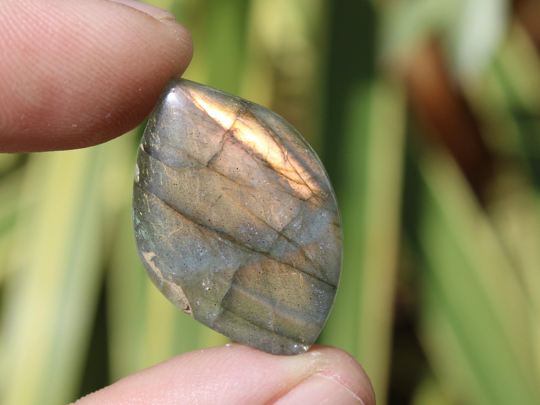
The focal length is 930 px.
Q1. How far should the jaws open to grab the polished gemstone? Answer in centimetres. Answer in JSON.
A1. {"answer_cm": 2.0}

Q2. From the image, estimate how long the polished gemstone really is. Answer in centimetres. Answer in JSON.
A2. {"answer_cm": 3.0}

